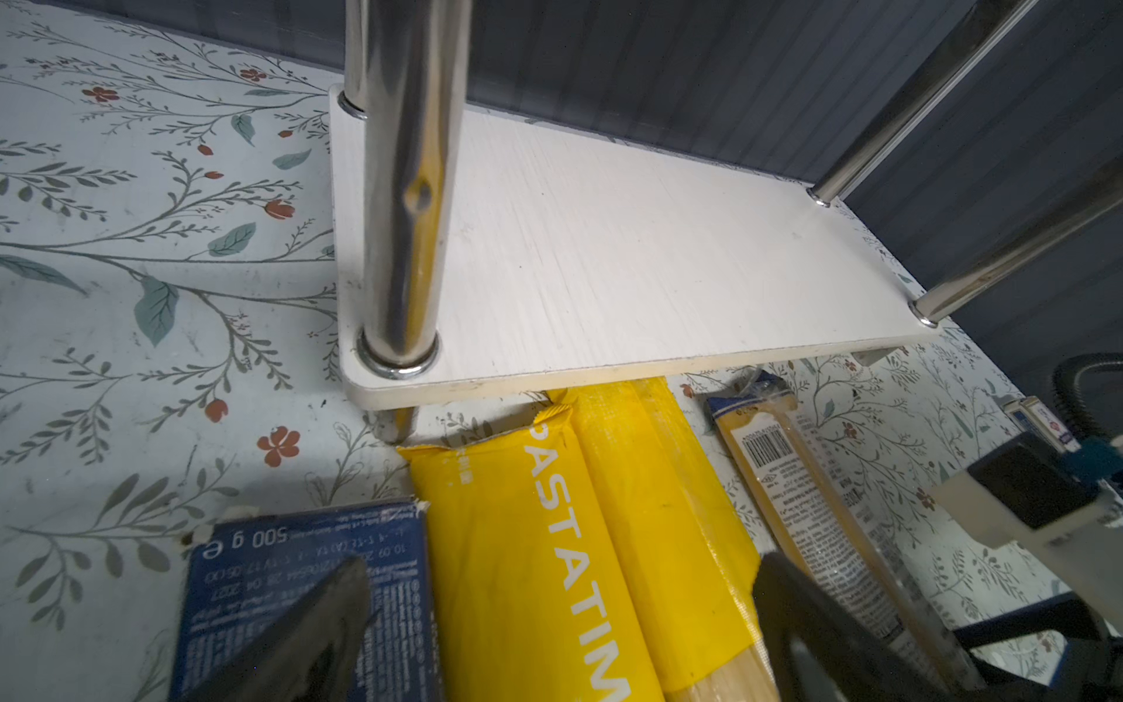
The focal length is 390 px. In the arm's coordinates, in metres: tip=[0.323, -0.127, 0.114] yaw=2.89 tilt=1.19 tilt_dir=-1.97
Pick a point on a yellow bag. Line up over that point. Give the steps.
Yellow bag: at (499, 577)
Going straight down, the gripper lands at: (493, 619)
Error right in the picture ≈ 0.001 m
Error up in the picture ≈ 0.014 m
Picture right, in the arm's axes = (cos(yaw), sin(yaw)) = (cos(2.89), sin(2.89)) = (-0.969, 0.249)
Picture up, in the arm's axes = (-sin(yaw), cos(yaw)) = (-0.249, -0.969)
Move = error right × picture right + error up × picture up = 0.001 × (-0.969, 0.249) + 0.014 × (-0.249, -0.969) = (-0.004, -0.013) m
Target = tip + move = (0.323, -0.127) + (-0.004, -0.013) = (0.319, -0.140) m
Distance to move = √((-0.004)² + (-0.013)²) = 0.014 m
Lined up already (within 0.02 m)? 0.014 < 0.02, so yes
